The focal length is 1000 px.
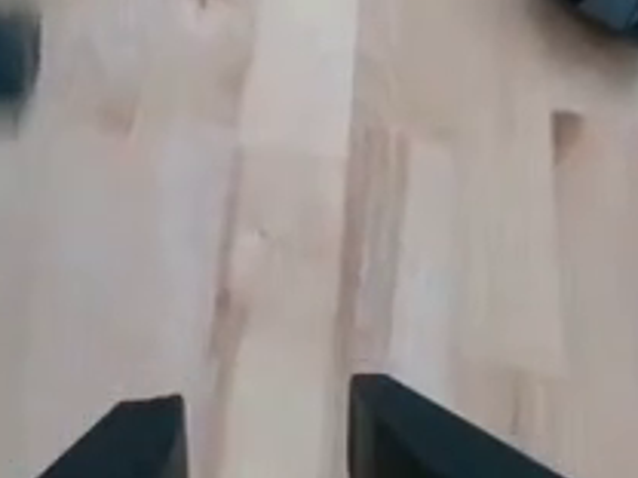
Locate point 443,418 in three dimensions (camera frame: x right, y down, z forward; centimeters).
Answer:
(1.1, 1.7, 9.5)

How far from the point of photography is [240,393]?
14.66 inches

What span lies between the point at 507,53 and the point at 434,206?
0.327 feet

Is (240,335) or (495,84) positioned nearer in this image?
(240,335)

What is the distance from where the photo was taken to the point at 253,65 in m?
0.448

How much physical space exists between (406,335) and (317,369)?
0.040m

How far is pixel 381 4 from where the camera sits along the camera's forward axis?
1.593 feet

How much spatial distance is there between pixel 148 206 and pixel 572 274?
7.06 inches

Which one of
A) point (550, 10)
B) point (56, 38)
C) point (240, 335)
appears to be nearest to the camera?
point (240, 335)

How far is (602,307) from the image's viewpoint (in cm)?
43.1

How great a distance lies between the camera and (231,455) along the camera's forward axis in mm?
360

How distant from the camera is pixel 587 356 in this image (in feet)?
1.371

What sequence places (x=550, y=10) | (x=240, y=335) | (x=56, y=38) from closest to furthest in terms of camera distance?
(x=240, y=335) < (x=56, y=38) < (x=550, y=10)

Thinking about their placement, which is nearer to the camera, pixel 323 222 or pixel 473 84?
pixel 323 222

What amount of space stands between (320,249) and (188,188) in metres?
0.060

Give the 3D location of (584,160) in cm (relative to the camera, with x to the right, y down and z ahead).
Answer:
(11.6, -3.5, 46.8)

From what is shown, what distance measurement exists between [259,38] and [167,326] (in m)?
0.152

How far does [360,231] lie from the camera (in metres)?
0.420

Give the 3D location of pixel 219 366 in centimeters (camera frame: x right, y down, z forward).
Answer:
(-3.9, 4.8, 37.6)

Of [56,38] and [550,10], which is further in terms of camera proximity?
[550,10]

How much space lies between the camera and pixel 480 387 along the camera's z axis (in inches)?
15.73

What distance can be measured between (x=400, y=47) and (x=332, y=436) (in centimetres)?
19.4

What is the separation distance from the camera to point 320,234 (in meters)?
0.415
